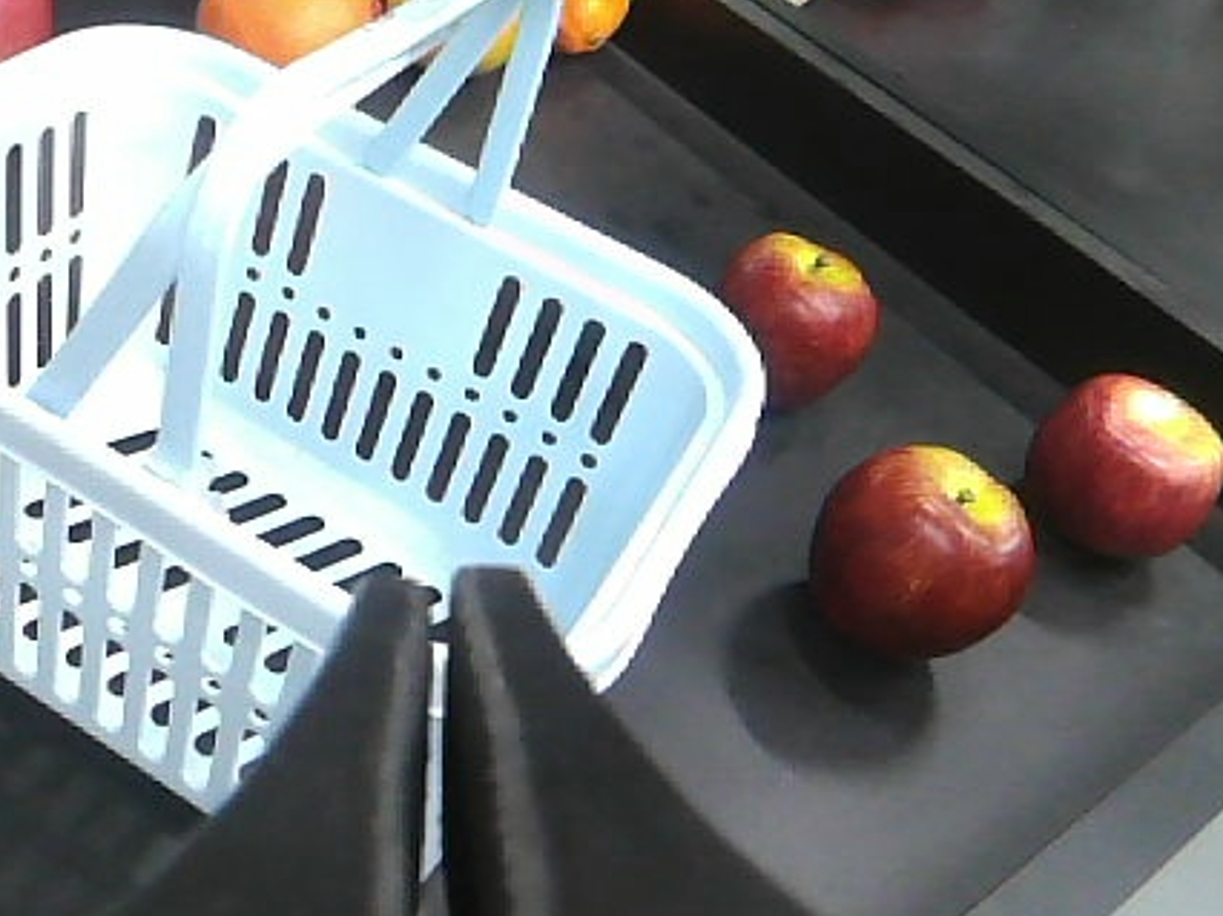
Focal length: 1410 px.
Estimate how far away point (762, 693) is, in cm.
53.2
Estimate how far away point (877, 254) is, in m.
0.805
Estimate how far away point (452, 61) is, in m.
0.454
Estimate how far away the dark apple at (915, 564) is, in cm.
53.8
